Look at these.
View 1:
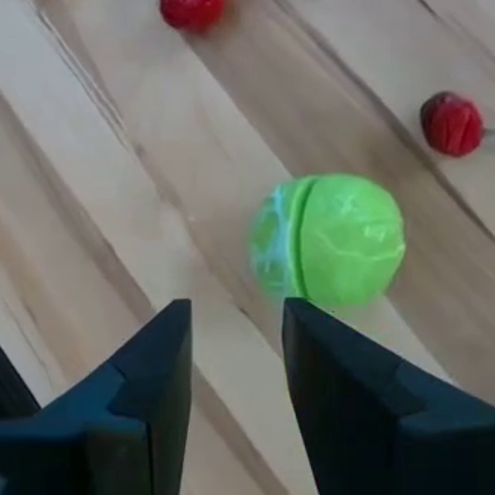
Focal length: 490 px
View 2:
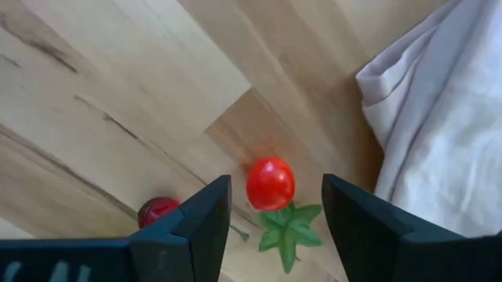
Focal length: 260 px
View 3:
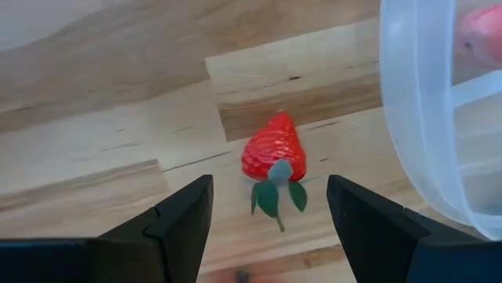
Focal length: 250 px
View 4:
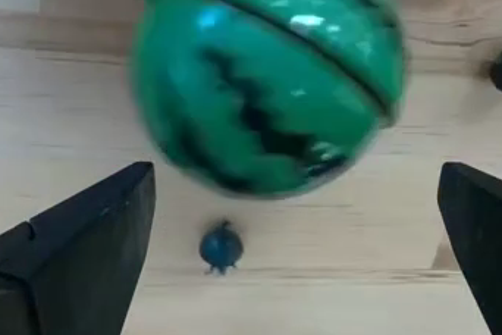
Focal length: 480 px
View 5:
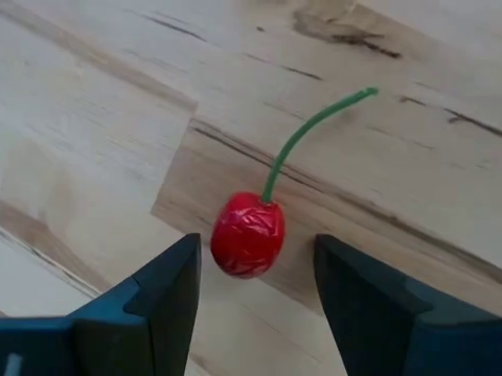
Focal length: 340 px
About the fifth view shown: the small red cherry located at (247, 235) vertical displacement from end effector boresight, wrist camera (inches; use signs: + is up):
+0.4
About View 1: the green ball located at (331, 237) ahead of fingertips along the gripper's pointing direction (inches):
1.9
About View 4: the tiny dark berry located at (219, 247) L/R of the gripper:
left
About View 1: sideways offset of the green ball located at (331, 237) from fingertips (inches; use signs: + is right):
+1.3
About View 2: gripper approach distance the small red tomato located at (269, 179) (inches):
0.5
